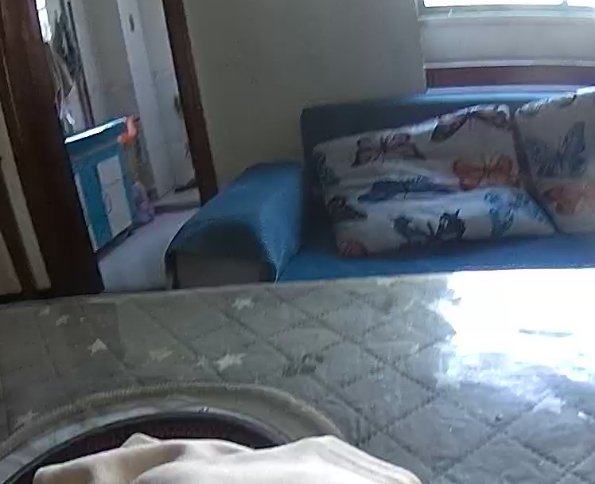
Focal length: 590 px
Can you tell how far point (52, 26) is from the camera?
About 3.51 m.
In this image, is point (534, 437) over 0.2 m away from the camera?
yep
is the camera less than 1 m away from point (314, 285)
yep
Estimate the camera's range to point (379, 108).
About 1.87 m.
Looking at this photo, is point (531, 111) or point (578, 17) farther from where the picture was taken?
Point (578, 17) lies farther out.
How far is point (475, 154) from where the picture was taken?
That's 1.71 m.
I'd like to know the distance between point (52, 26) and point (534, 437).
The distance is about 3.98 m.
